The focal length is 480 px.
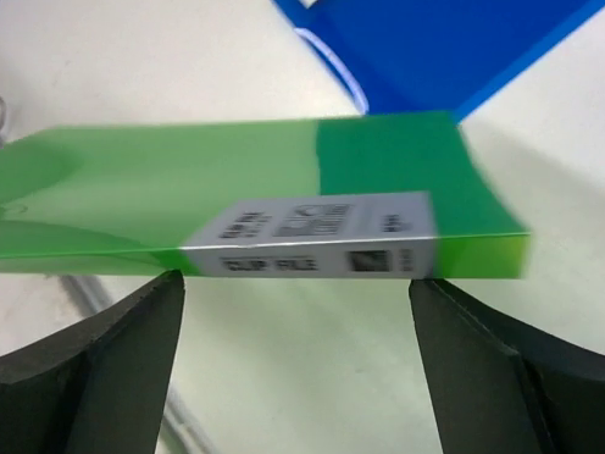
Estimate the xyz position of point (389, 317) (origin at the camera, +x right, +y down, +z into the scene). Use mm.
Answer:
(71, 74, 396)

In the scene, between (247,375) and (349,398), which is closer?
(349,398)

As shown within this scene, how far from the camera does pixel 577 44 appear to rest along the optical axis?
0.380 m

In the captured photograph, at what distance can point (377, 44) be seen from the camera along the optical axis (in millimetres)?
451

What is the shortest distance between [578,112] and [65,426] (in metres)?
0.406

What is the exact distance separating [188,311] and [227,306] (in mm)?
45

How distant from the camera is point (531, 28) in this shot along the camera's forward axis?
39.6 centimetres

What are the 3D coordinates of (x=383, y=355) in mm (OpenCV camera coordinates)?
(66, 104, 392)

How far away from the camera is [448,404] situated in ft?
0.383

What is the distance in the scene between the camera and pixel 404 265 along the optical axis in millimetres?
135

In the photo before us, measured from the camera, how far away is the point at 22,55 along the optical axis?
68.8 cm

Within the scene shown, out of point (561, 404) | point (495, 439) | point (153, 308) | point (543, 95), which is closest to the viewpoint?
point (561, 404)

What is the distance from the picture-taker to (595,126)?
14.27 inches

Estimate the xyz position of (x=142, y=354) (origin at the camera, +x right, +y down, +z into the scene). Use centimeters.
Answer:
(-3.7, 2.9, 11.2)

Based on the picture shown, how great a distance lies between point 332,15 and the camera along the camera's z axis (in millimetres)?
478

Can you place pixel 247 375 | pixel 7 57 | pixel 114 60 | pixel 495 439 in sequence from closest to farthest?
pixel 495 439 → pixel 247 375 → pixel 114 60 → pixel 7 57

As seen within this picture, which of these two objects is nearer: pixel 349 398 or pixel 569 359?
pixel 569 359

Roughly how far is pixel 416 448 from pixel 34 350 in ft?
1.124

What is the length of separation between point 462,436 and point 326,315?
1.031 ft

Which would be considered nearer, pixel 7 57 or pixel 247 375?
pixel 247 375

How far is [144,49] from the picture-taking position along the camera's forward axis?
585 millimetres

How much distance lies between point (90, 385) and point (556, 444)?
75mm

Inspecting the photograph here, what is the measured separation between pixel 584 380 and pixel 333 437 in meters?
0.364
